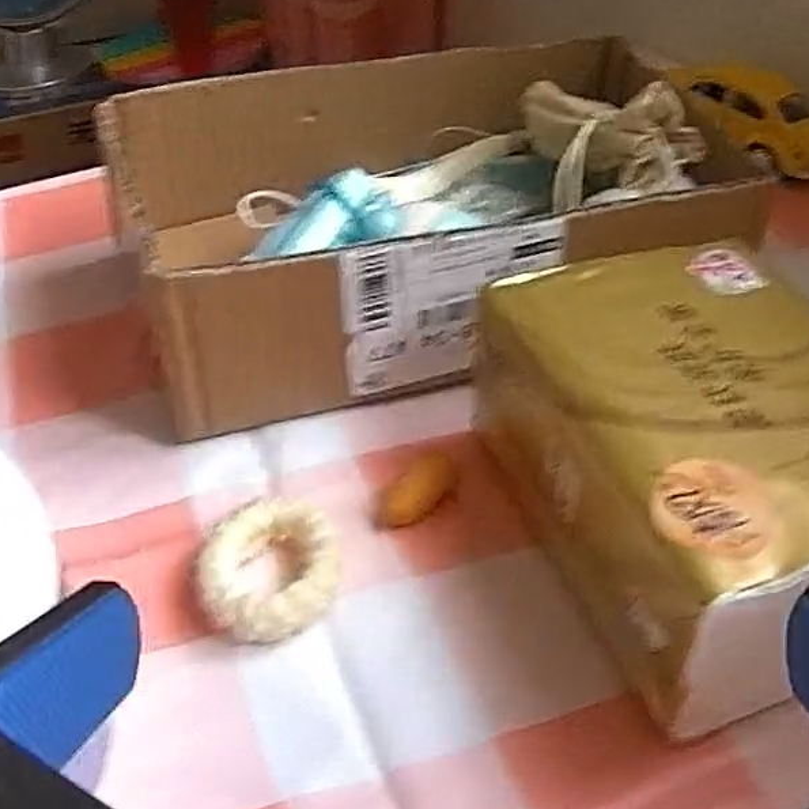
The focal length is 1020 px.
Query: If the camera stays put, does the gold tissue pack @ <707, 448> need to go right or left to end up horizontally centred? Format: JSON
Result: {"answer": "left"}
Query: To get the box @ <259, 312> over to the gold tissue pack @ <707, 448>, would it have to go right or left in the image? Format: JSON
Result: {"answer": "right"}
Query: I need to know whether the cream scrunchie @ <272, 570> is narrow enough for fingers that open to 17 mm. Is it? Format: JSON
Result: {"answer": false}
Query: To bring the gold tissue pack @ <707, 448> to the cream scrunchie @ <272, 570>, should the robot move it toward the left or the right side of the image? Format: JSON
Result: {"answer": "left"}
